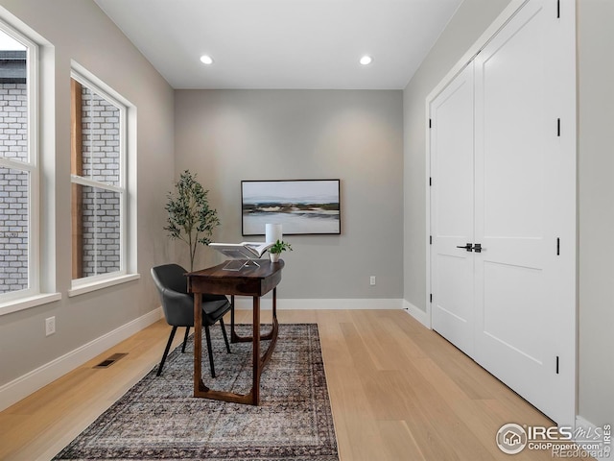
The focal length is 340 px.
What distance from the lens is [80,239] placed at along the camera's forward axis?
2787mm

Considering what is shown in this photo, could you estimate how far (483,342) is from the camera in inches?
99.8

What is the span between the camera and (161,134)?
414cm

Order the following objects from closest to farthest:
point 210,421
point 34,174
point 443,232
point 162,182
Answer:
point 210,421 < point 34,174 < point 443,232 < point 162,182

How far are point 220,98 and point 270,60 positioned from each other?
105cm

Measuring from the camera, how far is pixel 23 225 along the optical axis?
7.34 ft

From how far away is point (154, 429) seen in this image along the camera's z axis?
68.8 inches

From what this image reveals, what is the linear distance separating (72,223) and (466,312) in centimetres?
324

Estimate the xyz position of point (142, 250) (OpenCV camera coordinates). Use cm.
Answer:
(-177, 21, 365)

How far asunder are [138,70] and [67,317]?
2578 millimetres

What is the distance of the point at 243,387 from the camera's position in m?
2.21

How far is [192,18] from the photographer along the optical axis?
9.95ft

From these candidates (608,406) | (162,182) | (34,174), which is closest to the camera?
(608,406)

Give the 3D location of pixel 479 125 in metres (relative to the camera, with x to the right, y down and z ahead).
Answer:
(1.31, -0.80, 2.58)

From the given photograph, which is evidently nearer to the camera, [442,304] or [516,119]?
[516,119]

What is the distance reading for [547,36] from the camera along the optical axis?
184 centimetres

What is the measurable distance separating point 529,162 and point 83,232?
3.34 m

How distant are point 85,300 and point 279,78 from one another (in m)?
3.21

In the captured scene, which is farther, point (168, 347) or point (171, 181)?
point (171, 181)

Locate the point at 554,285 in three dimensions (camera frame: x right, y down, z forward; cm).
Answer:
(131, 29, 180)

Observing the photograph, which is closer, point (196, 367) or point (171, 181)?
point (196, 367)

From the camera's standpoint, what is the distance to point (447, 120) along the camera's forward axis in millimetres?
3156

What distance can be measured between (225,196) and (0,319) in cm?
284
